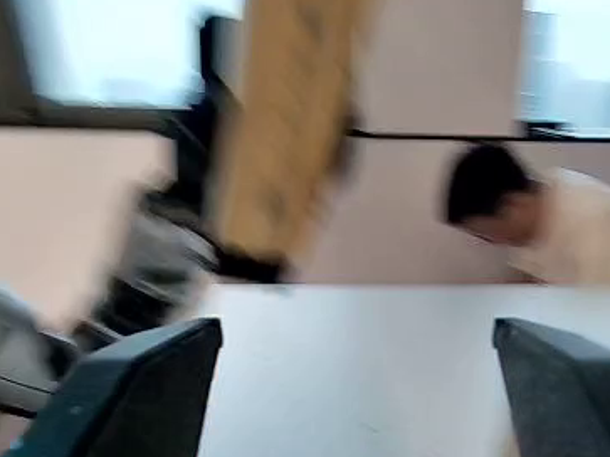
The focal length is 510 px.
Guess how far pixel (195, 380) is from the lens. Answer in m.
Around 0.091 m.

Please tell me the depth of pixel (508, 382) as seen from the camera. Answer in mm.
Around 93 mm.

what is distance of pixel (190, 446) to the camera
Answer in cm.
Around 8.6 cm.

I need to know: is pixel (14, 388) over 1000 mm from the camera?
No.

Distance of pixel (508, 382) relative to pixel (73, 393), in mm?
Around 74 mm.

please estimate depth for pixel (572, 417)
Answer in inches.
Around 2.5 in.

